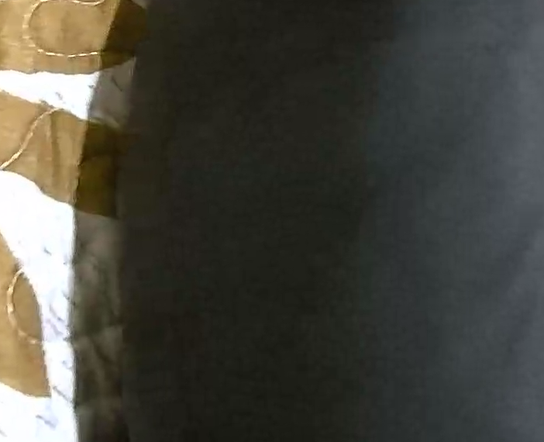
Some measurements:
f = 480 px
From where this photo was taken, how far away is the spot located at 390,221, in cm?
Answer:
Roughly 6.6 centimetres.
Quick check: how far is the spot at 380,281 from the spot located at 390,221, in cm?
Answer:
Roughly 0.9 centimetres.
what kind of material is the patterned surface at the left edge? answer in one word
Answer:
fabric
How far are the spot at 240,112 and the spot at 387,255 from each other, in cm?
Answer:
Roughly 3.3 centimetres.
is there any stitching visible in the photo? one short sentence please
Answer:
yes, there are pale curved stitch lines on the left side.
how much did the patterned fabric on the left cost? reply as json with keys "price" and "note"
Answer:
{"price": null, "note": "can't tell the price from the photo"}
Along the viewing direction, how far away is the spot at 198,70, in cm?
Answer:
Roughly 8.2 centimetres.
